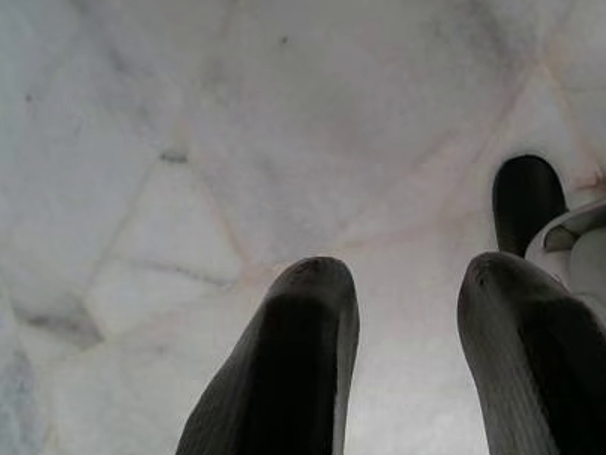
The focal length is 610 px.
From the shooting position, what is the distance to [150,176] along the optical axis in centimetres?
74.7

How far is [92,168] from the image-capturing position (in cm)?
76.8

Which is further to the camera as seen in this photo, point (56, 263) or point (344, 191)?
point (56, 263)

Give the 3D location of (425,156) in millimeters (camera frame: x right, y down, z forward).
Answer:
(133, -77, 663)

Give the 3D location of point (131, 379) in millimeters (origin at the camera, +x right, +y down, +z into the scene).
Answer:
(-206, 184, 772)

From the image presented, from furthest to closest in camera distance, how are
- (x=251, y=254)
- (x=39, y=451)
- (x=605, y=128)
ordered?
(x=39, y=451) > (x=251, y=254) > (x=605, y=128)

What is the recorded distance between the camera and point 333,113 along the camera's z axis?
686 mm

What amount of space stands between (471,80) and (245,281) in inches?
13.30

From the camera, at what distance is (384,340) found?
26.97 inches

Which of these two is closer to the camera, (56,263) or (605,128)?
(605,128)

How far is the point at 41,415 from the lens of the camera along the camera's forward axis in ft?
2.651

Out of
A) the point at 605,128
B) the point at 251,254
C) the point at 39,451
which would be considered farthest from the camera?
the point at 39,451

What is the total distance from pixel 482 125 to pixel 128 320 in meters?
0.473

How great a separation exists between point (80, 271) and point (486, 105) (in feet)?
1.697

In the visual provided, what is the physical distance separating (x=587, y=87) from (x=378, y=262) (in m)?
0.287

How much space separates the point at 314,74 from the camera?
0.689m

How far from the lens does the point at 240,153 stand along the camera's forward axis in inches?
28.20

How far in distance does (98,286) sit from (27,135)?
204mm

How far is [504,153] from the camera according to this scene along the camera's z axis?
64.3 cm

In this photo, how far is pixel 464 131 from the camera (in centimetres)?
65.2

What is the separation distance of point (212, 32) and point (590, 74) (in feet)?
1.366

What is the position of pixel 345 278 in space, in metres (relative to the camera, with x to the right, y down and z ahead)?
(0.008, 0.009, 0.106)

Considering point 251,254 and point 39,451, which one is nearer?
point 251,254
